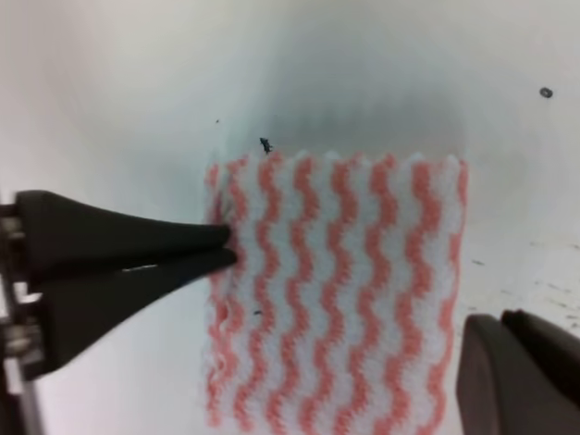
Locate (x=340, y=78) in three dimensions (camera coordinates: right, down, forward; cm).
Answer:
(1.9, -5.1, 21.0)

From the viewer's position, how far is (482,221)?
0.625 ft

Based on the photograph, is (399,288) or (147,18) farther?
(147,18)

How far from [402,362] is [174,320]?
0.10 m

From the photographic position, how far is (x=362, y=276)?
185 millimetres

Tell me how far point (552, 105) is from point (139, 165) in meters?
0.16

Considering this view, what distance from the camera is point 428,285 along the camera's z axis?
17.8cm

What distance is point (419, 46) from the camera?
0.653 feet

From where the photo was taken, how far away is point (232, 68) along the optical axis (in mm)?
225

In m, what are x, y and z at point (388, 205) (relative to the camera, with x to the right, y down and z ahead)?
(0.032, -0.004, 0.181)

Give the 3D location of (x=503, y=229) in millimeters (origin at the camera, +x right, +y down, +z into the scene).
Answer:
(71, 4, 188)

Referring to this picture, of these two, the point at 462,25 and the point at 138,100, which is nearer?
the point at 462,25

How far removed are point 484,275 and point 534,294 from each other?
0.02 metres

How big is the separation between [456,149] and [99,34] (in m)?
0.16

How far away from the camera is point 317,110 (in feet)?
0.70

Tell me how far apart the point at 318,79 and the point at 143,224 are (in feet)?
0.28

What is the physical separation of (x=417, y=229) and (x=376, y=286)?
23 millimetres

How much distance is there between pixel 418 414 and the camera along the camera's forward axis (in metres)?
0.18

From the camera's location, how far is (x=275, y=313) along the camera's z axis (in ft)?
0.64

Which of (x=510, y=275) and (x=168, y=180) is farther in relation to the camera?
(x=168, y=180)

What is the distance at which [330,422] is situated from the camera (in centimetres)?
18.9
